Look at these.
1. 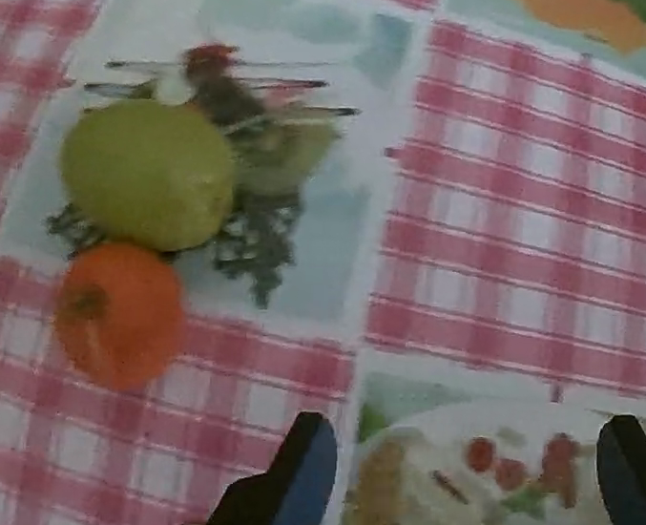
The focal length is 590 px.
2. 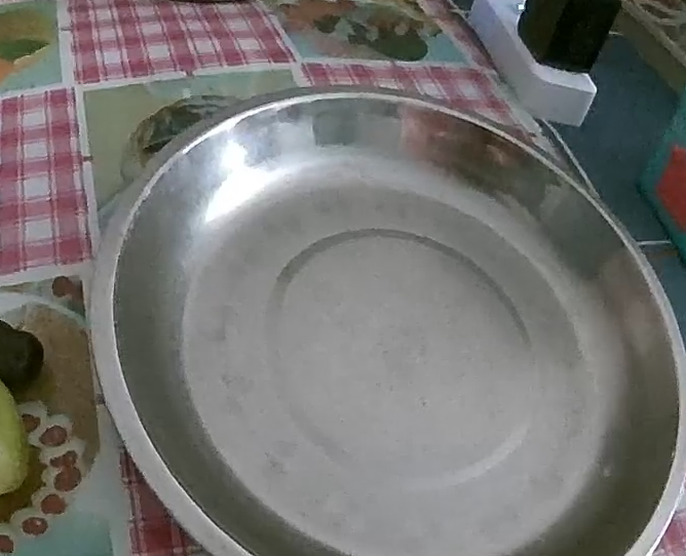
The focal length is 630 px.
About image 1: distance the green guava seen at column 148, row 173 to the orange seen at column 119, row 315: 3.6 cm
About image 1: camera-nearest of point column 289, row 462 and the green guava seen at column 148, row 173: point column 289, row 462
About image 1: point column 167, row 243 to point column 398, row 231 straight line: 6.9 cm
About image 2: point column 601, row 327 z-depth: 26.8 cm
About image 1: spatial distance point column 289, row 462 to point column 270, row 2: 16.5 cm
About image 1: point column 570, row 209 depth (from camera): 18.3 cm
